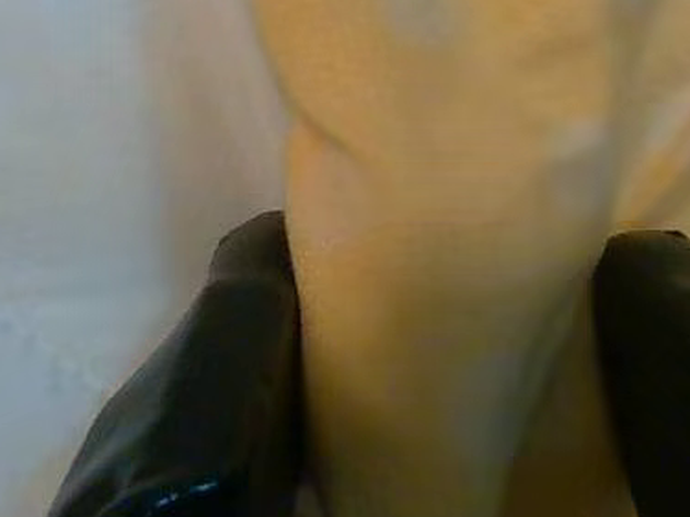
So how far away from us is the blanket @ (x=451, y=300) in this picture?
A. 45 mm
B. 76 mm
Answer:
B. 76 mm
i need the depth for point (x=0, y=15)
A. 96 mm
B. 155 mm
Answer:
A. 96 mm
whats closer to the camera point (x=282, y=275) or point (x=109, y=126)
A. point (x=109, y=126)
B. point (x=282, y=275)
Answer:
B. point (x=282, y=275)
